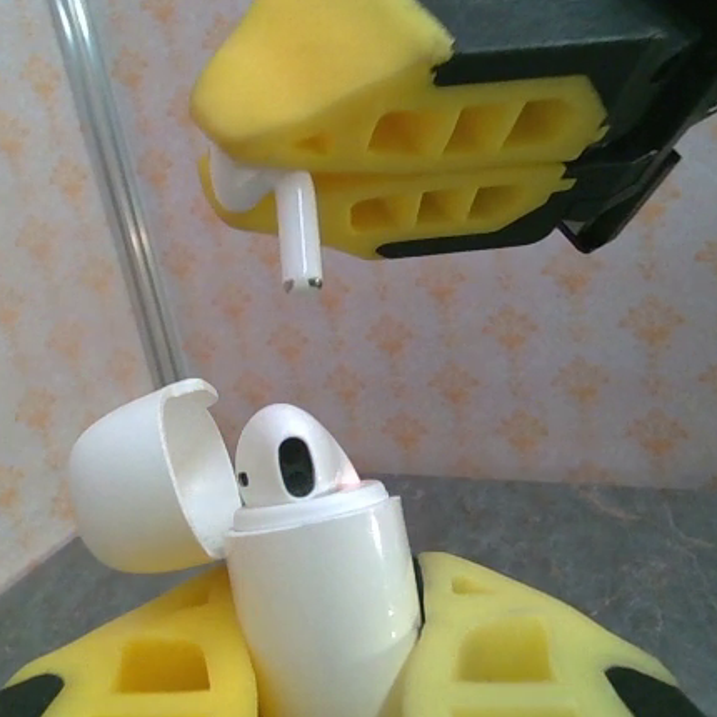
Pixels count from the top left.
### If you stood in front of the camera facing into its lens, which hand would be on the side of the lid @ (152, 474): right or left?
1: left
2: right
2

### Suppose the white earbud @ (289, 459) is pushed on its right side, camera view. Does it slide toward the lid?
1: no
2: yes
2

